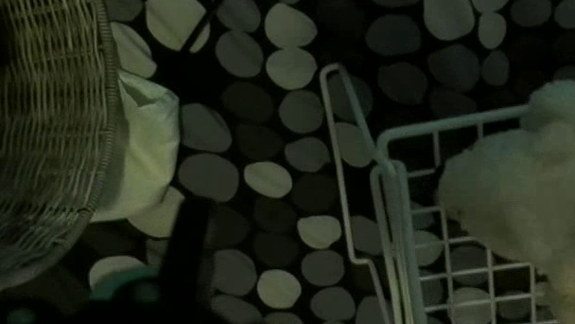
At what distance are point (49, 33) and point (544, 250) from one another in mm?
400

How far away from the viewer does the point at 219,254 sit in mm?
651

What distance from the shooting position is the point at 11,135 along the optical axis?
0.551 m

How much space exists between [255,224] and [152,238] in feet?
0.314

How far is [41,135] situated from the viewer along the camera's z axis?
0.547 m

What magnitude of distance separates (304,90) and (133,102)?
0.460ft

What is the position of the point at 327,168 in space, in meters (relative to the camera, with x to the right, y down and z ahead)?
(0.035, 0.006, 0.614)

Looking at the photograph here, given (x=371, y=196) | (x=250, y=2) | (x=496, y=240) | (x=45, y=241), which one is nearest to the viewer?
(x=496, y=240)

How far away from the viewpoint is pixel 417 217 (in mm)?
618

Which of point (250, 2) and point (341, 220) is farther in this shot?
point (341, 220)

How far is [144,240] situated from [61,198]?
0.453 ft

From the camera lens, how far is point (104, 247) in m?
0.637

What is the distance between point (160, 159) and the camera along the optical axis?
0.578 m

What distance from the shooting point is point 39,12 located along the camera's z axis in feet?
1.775

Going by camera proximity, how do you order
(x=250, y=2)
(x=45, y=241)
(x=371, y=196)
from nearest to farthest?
1. (x=45, y=241)
2. (x=250, y=2)
3. (x=371, y=196)

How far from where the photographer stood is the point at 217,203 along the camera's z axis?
628 mm

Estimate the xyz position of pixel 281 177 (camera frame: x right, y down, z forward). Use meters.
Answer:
(-0.006, 0.014, 0.617)

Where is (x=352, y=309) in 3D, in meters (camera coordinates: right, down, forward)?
(0.062, 0.142, 0.674)

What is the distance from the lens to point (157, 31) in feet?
1.823

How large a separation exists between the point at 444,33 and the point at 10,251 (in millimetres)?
356

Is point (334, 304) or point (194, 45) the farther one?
point (334, 304)

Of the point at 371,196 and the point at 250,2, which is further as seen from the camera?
the point at 371,196

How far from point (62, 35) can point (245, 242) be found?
0.245 m
